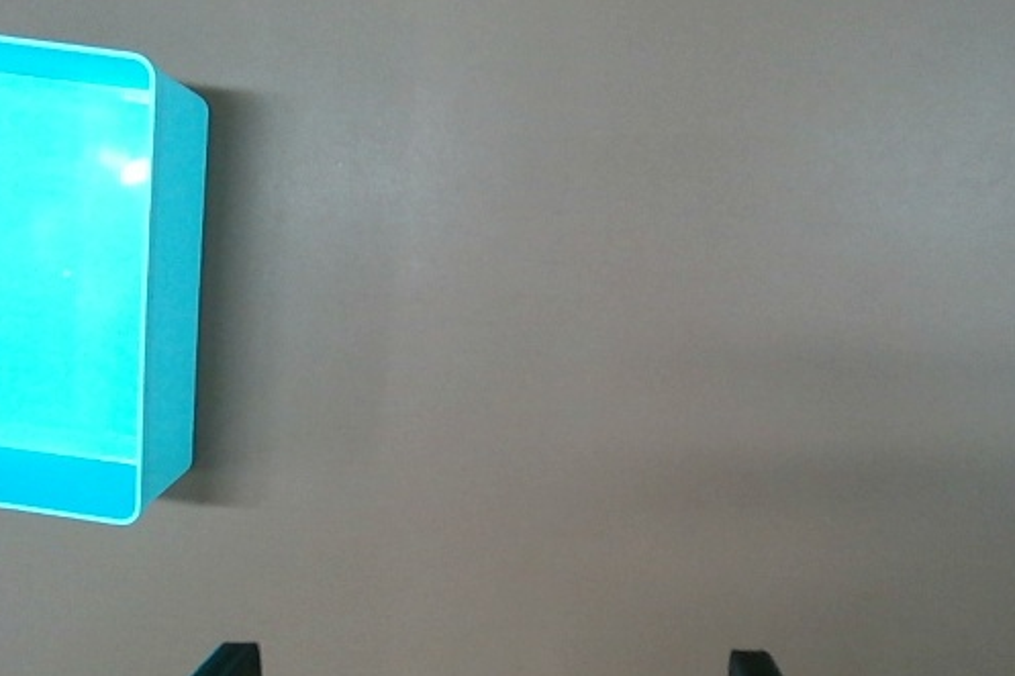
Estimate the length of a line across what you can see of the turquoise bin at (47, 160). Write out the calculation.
Actual size ≈ 32.4 cm
Edges: (27, 509), (49, 44)
Size in pixels = √((49 − 27)² + (509 − 44)²) = 466 px
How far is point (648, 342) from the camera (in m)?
0.630
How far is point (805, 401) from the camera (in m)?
0.636
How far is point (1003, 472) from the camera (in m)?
0.642
